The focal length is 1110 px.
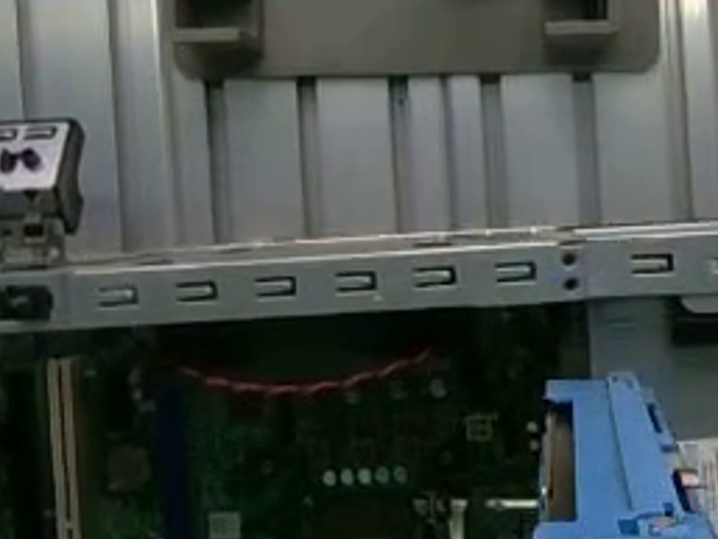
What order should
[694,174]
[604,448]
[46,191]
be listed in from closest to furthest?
[604,448], [46,191], [694,174]

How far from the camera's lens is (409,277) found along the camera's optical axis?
30.7 cm

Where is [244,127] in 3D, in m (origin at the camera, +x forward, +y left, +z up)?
(0.492, 0.048, 0.062)

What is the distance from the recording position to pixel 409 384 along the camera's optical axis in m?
0.465

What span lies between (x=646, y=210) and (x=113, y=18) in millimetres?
247

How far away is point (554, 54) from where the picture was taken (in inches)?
18.24

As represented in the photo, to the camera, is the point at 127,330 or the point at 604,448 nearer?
the point at 604,448

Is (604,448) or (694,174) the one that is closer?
(604,448)

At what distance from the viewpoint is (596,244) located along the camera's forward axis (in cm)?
29.8

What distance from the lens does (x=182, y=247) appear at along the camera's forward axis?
0.497 m

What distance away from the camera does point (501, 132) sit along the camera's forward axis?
474 millimetres

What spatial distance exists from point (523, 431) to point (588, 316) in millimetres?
151

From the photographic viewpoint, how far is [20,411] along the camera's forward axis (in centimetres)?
49.3

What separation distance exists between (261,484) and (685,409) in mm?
219

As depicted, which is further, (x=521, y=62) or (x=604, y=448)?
(x=521, y=62)

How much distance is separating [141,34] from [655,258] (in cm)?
28.6

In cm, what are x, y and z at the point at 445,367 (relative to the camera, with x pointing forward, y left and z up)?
(46.3, -3.7, -4.0)

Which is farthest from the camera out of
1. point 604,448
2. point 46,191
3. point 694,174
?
point 694,174

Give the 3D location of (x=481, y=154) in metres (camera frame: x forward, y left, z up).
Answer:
(0.475, -0.054, 0.050)

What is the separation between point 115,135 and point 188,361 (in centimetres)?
10.5

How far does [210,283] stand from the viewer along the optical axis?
31.7cm

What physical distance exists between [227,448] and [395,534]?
0.078 m

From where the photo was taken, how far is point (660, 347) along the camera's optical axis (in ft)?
1.022
